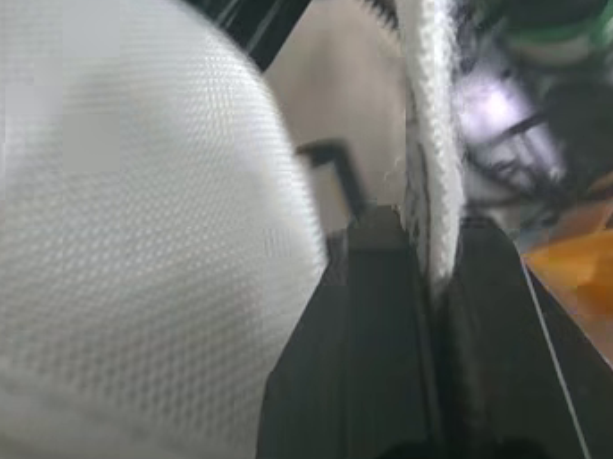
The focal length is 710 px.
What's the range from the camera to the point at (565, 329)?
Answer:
about 67 mm
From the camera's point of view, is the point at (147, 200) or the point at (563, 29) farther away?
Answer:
the point at (563, 29)
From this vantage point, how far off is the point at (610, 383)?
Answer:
about 63 mm
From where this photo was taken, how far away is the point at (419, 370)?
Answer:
about 62 mm
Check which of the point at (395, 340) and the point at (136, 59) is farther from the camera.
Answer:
the point at (136, 59)
